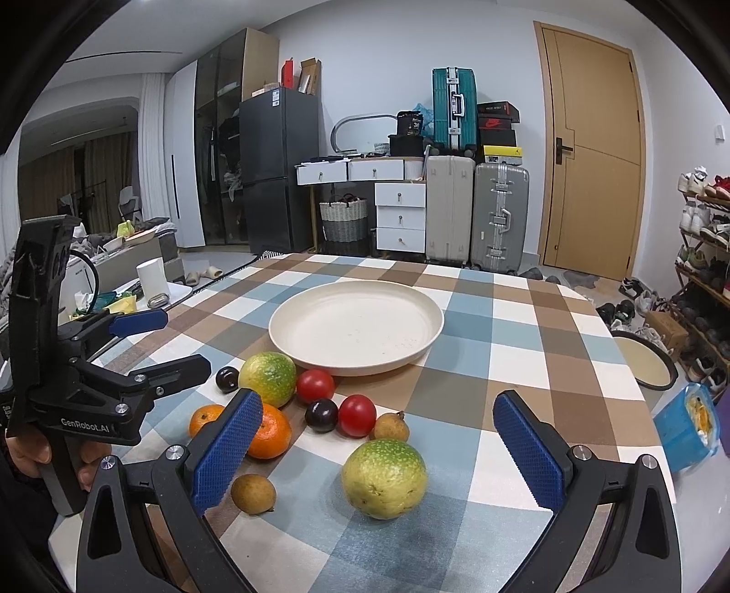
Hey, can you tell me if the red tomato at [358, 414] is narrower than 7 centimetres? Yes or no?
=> yes
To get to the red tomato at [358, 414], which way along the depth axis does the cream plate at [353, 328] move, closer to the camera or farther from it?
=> closer
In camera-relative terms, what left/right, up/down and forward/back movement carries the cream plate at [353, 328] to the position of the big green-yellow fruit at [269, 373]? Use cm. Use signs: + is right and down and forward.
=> -6, 3, -13
